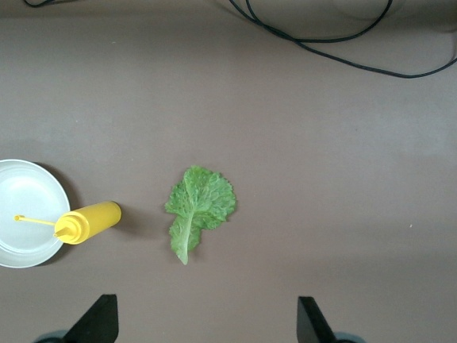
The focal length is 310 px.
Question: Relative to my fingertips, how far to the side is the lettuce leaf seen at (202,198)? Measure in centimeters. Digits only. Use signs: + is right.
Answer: -3.5

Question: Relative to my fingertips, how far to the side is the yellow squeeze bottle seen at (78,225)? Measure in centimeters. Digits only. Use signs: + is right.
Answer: -19.8

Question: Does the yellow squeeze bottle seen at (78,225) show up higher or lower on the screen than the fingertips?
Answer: higher

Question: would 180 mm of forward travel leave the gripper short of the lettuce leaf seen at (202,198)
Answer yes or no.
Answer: yes

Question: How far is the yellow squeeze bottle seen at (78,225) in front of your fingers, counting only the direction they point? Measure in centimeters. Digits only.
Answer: 26.1

